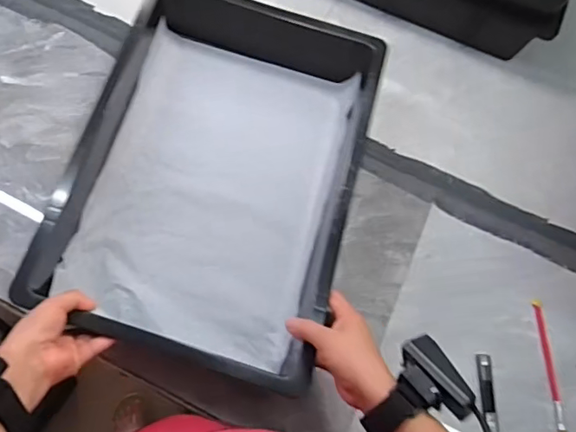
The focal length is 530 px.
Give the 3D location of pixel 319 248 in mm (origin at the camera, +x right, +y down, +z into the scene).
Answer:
(32, 36, 595)

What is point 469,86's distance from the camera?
814 mm

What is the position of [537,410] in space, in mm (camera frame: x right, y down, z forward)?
(286, 227, 673)

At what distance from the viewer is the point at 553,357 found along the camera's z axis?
689 millimetres

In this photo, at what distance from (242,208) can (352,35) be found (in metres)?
0.26

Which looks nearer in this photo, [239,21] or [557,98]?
[239,21]

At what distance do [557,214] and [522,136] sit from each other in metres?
0.12

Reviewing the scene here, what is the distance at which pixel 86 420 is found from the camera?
1213mm

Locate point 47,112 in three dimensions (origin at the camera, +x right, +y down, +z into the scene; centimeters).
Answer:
(-33.6, -14.4, 69.2)

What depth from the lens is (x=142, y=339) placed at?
52.3cm

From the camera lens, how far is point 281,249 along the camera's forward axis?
667mm

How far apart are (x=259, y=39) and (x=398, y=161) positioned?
258mm

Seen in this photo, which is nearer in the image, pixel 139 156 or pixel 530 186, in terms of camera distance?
pixel 139 156

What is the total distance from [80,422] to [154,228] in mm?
808

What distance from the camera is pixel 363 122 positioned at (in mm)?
641

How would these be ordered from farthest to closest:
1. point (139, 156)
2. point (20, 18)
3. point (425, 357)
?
point (20, 18) > point (139, 156) > point (425, 357)

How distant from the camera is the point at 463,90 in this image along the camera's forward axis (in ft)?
2.67

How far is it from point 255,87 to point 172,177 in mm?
176

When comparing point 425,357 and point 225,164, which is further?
point 225,164

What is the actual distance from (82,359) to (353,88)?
487mm

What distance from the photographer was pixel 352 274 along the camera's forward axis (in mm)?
709

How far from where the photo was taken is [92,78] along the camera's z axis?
72.9 centimetres

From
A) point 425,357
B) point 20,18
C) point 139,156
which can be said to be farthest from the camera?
point 20,18
